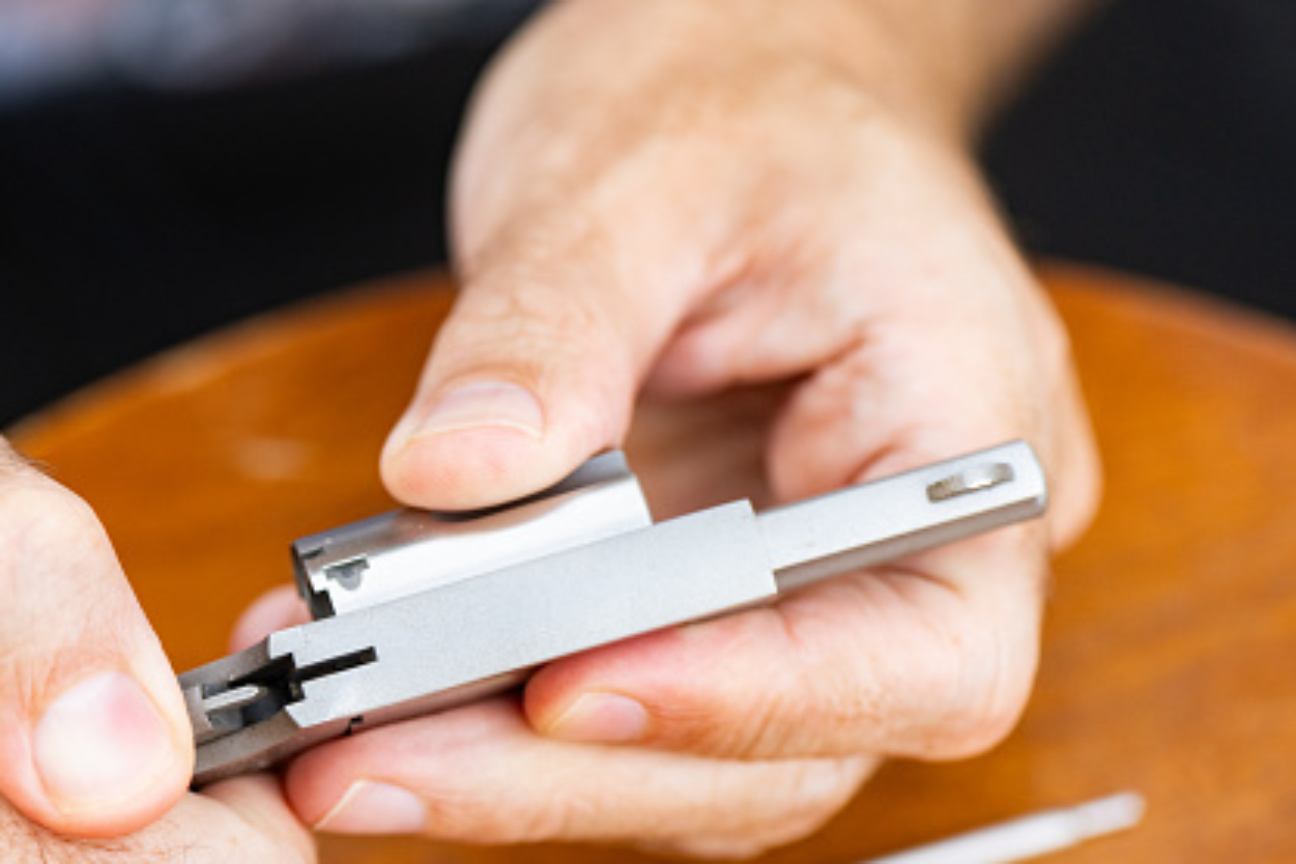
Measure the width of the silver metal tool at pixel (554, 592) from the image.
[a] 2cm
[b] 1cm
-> a
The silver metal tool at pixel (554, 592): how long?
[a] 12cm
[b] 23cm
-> a
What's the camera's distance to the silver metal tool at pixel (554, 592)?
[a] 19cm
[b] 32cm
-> b
